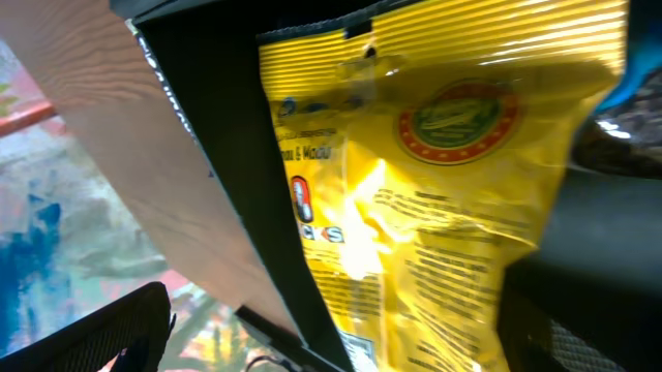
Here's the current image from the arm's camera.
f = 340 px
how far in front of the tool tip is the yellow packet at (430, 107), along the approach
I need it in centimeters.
1.5 cm
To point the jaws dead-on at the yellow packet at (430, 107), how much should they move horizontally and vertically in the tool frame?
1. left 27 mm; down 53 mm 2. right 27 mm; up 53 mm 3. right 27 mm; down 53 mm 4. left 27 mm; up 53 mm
2. right 27 mm; up 53 mm
